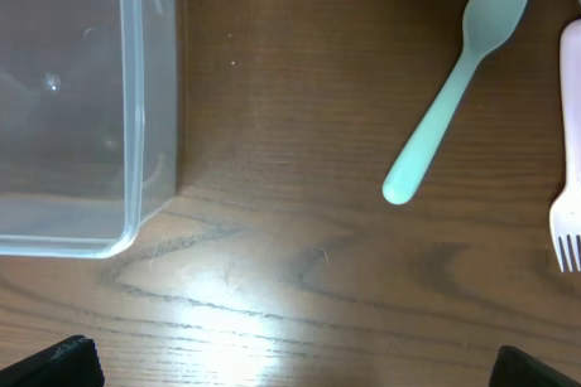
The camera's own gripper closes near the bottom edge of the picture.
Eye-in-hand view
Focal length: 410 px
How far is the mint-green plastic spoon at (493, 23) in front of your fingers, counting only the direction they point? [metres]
About 0.207 m.

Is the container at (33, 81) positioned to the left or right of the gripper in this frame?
Left.

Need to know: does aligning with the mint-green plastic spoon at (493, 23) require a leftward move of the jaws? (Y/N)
N.

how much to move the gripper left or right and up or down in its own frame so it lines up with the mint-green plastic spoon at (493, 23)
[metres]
0.123 m right; 0.081 m up.

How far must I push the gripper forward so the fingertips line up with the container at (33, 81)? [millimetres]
About 219 mm.

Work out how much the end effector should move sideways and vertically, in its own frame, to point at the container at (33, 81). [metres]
0.176 m left; 0.046 m up.

